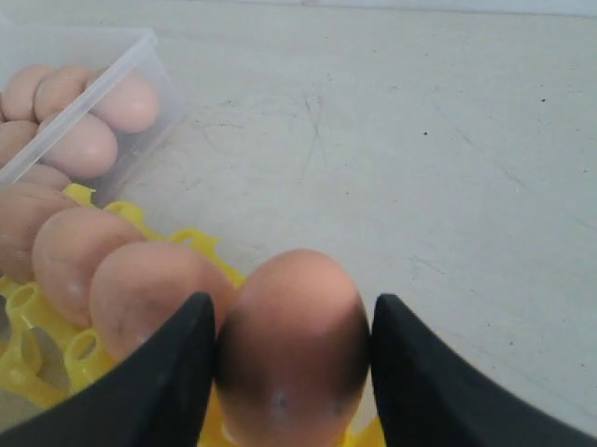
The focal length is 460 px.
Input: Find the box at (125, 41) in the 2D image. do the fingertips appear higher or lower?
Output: lower
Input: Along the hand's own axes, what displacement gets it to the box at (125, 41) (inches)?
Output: 4.2 in to the left, 2.6 in up, 8.4 in forward
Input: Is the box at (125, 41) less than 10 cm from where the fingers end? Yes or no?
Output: no
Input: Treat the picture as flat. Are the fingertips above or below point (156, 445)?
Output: above
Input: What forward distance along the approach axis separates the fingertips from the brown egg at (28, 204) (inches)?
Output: 3.2 in
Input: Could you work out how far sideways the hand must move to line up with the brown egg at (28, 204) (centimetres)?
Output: 11.1 cm to the left
